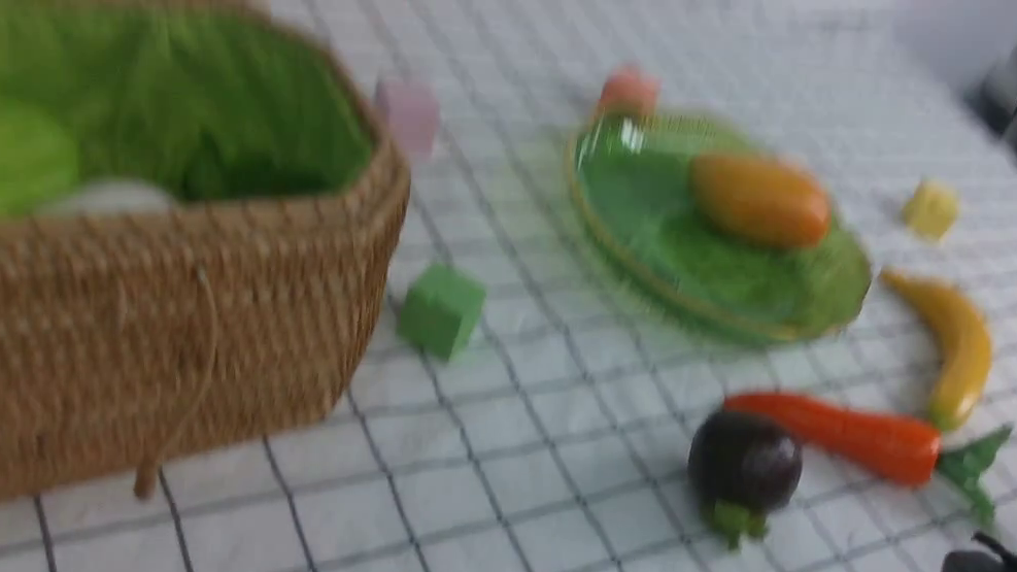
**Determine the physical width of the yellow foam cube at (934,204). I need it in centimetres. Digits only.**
4.5

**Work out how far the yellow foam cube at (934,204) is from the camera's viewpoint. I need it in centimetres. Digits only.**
84.8

